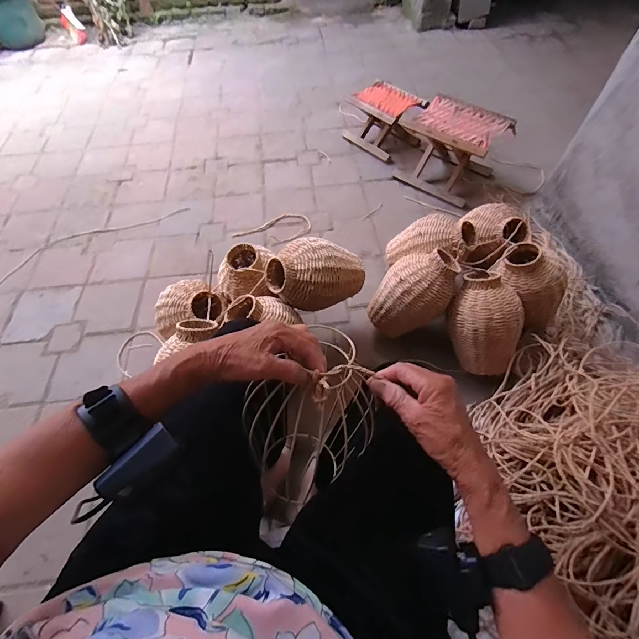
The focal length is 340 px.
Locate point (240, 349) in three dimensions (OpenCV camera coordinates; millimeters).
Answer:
(-76, 28, 325)

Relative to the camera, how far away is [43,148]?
1.611 meters

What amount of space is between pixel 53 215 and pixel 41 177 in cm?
29.7

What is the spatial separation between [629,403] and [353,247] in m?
0.860

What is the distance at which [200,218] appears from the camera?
132.2cm

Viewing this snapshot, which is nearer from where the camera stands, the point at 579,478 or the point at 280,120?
the point at 579,478

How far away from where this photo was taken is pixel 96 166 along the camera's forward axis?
1.525m

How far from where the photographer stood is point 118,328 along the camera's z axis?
1042 millimetres

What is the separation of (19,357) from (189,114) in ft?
4.594

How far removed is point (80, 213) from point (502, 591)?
5.536ft

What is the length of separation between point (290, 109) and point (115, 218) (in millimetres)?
1039

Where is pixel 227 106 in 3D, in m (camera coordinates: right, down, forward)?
(-0.487, -1.124, 1.794)

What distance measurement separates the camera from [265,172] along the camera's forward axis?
1476 millimetres

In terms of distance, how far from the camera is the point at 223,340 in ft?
1.092

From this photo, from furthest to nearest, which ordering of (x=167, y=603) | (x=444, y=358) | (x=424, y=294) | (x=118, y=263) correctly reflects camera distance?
(x=118, y=263) > (x=444, y=358) > (x=424, y=294) > (x=167, y=603)

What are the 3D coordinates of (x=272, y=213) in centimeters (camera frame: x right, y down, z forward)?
(-18.7, -41.9, 134.2)

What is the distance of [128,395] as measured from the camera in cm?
29.8

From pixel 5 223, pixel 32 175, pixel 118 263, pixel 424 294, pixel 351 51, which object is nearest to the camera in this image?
pixel 424 294

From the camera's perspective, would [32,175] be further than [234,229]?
Yes

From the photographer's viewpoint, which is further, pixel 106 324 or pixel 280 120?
pixel 280 120

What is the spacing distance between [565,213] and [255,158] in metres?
1.261

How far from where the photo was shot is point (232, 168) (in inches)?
58.49

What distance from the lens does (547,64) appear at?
2.090 metres
